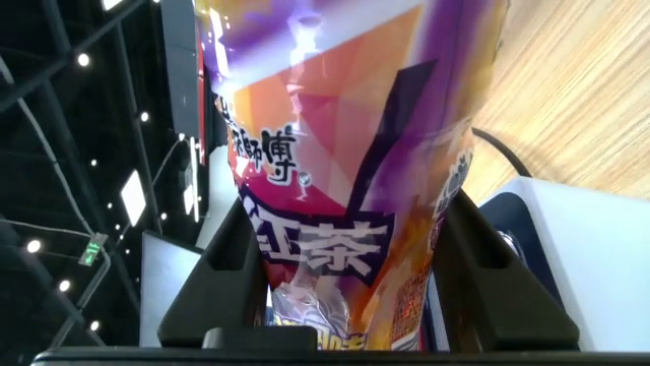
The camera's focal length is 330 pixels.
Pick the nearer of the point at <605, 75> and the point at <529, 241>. point at <529, 241>
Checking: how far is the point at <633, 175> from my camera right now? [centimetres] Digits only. 16.3
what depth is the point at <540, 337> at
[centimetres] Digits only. 6.3
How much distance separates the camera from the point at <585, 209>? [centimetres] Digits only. 11.1
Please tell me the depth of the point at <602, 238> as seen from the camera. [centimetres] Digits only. 10.5
